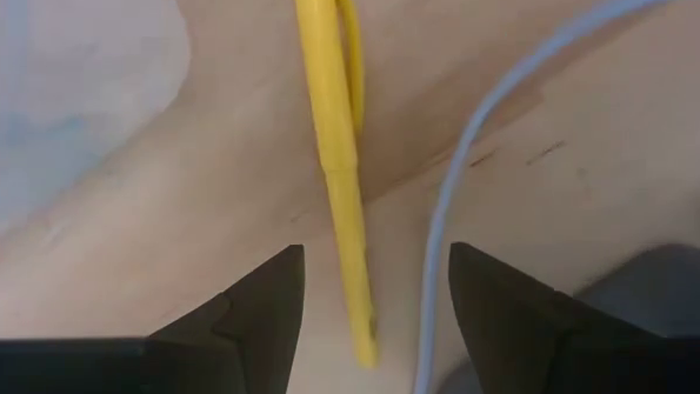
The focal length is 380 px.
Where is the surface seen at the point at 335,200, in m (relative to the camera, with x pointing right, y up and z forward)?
(-0.005, -0.001, 0.123)

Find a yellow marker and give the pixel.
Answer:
[337,157]

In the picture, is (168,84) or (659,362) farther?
(168,84)

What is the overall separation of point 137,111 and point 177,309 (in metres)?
0.07

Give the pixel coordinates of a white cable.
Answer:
(446,189)

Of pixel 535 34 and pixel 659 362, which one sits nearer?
pixel 659 362

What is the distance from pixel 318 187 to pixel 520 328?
7.4 cm

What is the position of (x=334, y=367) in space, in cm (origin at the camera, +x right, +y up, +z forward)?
(-0.6, -6.5, 14.5)

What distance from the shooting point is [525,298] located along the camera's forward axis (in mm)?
72

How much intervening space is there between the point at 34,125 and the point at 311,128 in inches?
3.28

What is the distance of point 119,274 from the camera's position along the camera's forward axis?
0.13m

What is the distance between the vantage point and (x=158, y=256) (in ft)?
0.42

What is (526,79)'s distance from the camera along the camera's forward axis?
4.82 inches

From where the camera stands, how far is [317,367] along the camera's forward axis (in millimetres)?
144

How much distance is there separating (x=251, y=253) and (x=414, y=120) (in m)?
0.07

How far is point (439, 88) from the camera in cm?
12.1

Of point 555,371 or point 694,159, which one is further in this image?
point 694,159

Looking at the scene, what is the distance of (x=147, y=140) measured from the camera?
0.12 m

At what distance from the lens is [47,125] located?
11.2 centimetres
